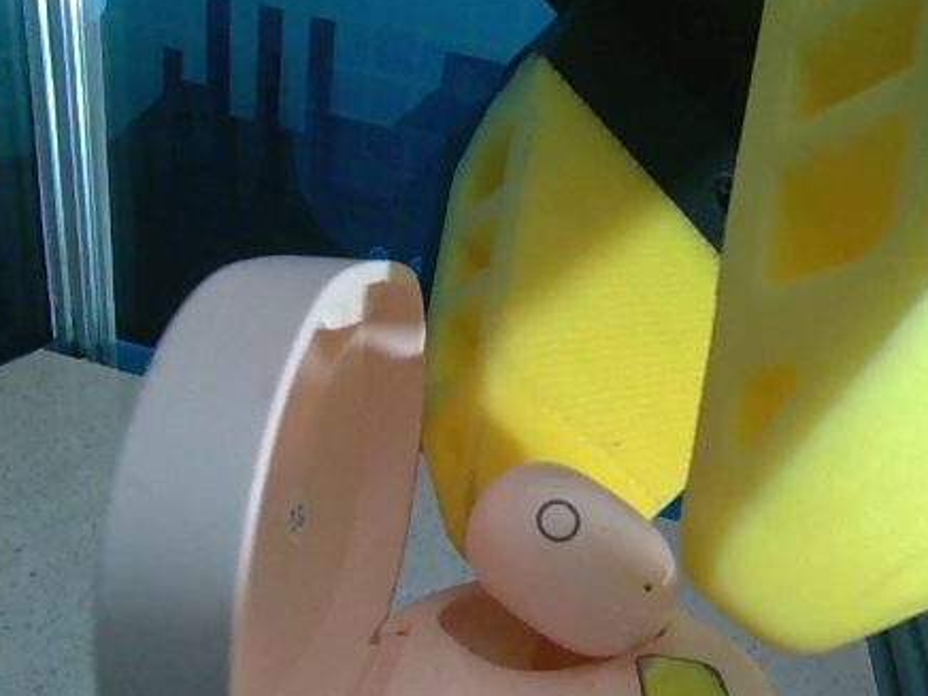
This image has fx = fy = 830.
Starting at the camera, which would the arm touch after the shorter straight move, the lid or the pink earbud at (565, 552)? The lid.
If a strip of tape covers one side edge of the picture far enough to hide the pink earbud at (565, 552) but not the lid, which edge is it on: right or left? Right.
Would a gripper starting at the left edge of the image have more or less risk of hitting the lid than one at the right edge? More.
